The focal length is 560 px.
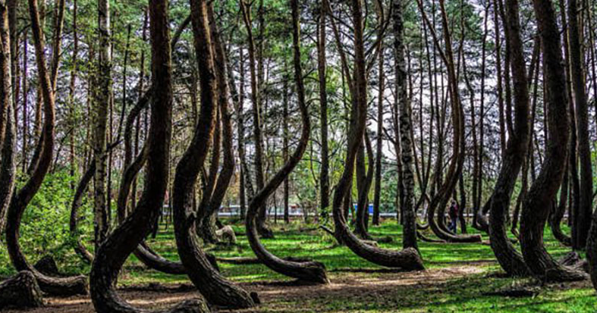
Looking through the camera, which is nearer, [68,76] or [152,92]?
[152,92]

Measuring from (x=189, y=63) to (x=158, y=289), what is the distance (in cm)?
1959

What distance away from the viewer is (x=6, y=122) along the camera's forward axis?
9.70 m

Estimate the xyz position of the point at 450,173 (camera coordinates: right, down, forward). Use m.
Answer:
(4.83, 0.55, 17.78)

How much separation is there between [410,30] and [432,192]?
9320 millimetres

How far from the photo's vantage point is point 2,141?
9.71 meters

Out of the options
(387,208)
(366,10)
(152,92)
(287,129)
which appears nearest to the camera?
(152,92)

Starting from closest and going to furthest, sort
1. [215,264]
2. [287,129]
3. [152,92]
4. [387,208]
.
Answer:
[152,92] < [215,264] < [287,129] < [387,208]

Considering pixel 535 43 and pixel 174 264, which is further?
pixel 535 43

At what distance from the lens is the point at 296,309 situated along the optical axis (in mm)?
7979

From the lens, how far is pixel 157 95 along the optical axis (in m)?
6.44

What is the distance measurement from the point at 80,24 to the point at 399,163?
15519 mm

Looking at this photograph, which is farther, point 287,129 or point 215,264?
point 287,129

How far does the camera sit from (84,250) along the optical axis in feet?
37.9

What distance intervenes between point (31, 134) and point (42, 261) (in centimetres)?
1217

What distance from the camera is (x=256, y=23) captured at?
2381 cm

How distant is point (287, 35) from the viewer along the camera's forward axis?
2194 centimetres

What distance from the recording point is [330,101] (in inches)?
1119

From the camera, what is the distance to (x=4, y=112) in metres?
9.58

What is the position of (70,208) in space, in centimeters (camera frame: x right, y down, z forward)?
(-473, 108, 1194)

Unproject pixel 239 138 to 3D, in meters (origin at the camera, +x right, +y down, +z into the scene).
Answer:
(-2.17, -0.68, 20.90)

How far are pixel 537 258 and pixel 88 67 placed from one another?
8.80 m

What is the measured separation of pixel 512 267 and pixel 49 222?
27.2 feet
